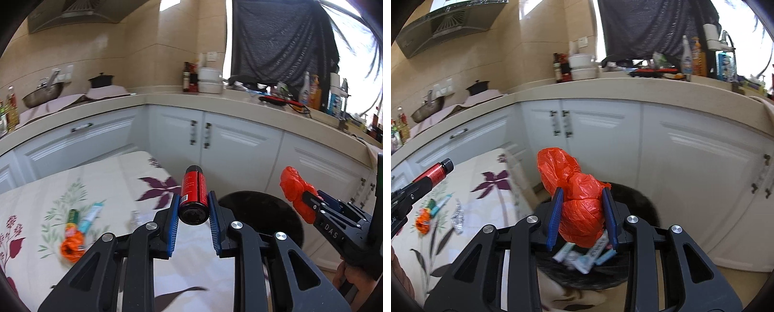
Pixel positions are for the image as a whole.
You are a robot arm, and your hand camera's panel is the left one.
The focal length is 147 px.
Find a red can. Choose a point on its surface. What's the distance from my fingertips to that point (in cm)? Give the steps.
Where the fingertips would meet: pixel (193, 199), depth: about 13.1 cm
Red can: pixel (194, 192), depth: about 10.9 cm
Ahead = object depth - fingertip depth = 10.9 - 13.1 = -2.2 cm
Right of the fingertips: about 0.1 cm
Down from the fingertips: about -1.2 cm
Distance = sqrt(ahead^2 + right^2 + down^2) = sqrt((-2.2)^2 + 0.1^2 + (-1.2)^2) = 2.5 cm
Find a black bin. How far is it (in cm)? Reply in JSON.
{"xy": [263, 216], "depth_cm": 41.7}
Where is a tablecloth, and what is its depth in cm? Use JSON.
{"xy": [101, 182], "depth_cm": 31.7}
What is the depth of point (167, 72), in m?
0.886
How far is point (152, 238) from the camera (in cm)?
7.0
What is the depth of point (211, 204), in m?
0.101
